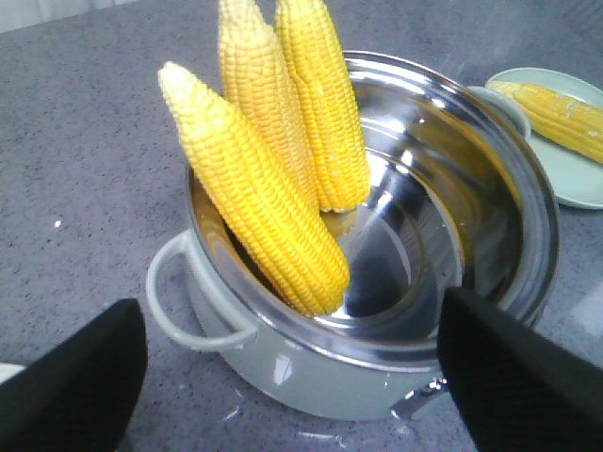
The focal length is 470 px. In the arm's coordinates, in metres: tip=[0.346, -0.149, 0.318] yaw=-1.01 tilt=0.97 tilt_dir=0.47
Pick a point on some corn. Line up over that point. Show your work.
Corn: at (284, 234)
Spot straight below the gripper: (234, 444)
Offset right in the picture ≈ 0.015 m
Offset up in the picture ≈ 0.096 m
Picture right, in the arm's axes = (cos(yaw), sin(yaw)) = (cos(-1.01), sin(-1.01)) = (0.532, -0.847)
Picture up, in the arm's axes = (-sin(yaw), cos(yaw)) = (0.847, 0.532)
Move = offset right * picture right + offset up * picture up = 0.015 * (0.532, -0.847) + 0.096 * (0.847, 0.532) = (0.089, 0.038) m
New position = tip + move = (0.346, -0.149) + (0.089, 0.038) = (0.435, -0.111) m
Length of the move = sqrt(0.089^2 + 0.038^2) = 0.097 m
Lined up before the move (within 0.02 m)? 0.097 >= 0.02, so no
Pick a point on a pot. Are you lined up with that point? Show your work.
Pot: at (459, 212)
Spot straight below the gripper: (234, 444)
Offset right in the picture ≈ 0.161 m
Offset up in the picture ≈ 0.156 m
Picture right, in the arm's axes = (cos(yaw), sin(yaw)) = (cos(-1.01), sin(-1.01)) = (0.532, -0.847)
Picture up, in the arm's axes = (-sin(yaw), cos(yaw)) = (0.847, 0.532)
Move = offset right * picture right + offset up * picture up = 0.161 * (0.532, -0.847) + 0.156 * (0.847, 0.532) = (0.218, -0.053) m
New position = tip + move = (0.346, -0.149) + (0.218, -0.053) = (0.564, -0.202) m
Length of the move = sqrt(0.218^2 + (-0.053)^2) = 0.224 m
Lined up (within 0.02 m)? 0.224 >= 0.02, so no
